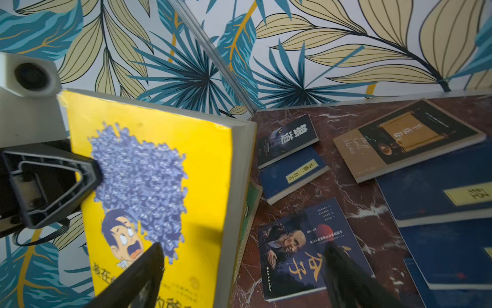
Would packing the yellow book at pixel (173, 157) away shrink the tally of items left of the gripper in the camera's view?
yes
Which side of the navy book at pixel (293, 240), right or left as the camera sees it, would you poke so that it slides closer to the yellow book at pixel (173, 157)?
right
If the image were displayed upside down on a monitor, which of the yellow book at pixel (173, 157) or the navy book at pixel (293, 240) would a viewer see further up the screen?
the navy book
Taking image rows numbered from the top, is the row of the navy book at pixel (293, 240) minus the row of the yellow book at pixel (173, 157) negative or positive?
positive
